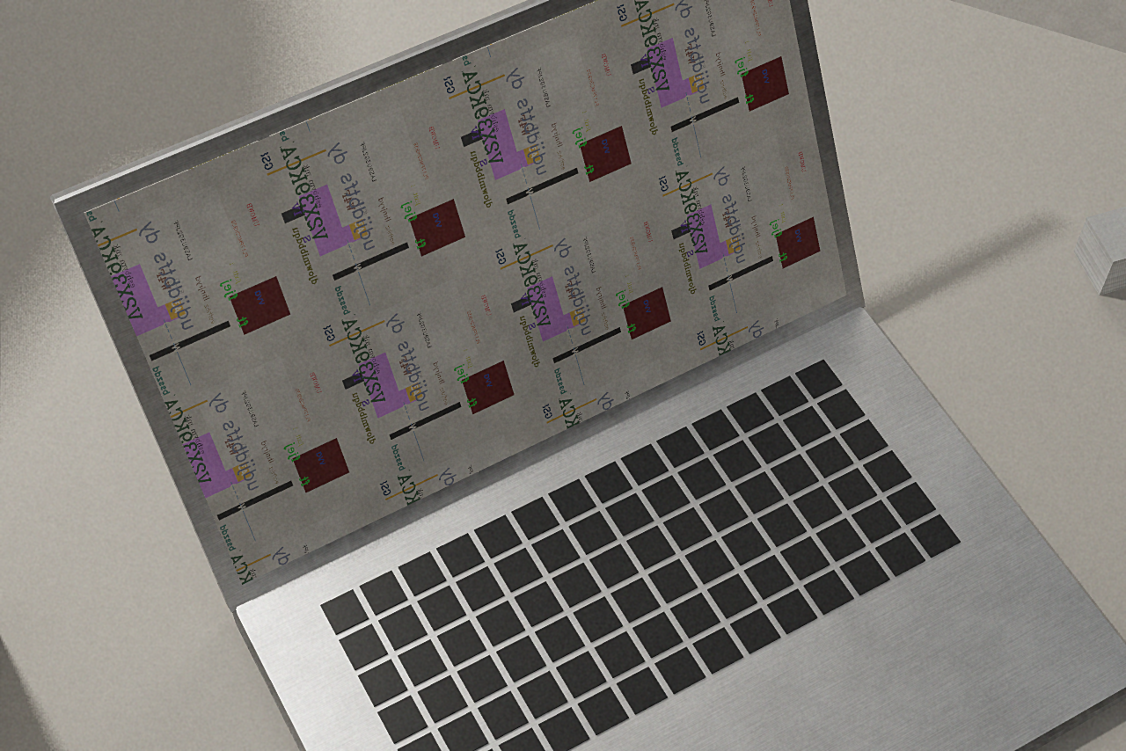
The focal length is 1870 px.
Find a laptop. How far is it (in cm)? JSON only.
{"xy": [574, 409], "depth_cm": 85.5}
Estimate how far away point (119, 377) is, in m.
0.897
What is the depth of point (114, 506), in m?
0.860
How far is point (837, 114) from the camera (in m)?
0.983
